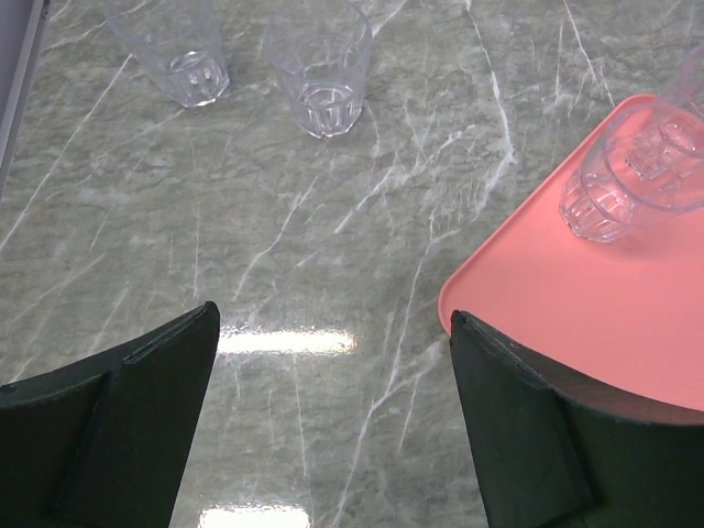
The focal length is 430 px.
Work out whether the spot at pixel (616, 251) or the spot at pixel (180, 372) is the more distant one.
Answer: spot at pixel (616, 251)
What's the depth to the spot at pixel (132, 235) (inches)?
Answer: 15.0
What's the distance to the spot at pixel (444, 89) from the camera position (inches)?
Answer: 16.4
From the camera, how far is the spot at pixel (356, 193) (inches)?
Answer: 15.3
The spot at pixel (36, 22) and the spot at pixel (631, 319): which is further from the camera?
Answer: spot at pixel (36, 22)
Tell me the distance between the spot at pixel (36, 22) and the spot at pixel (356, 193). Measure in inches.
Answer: 16.6
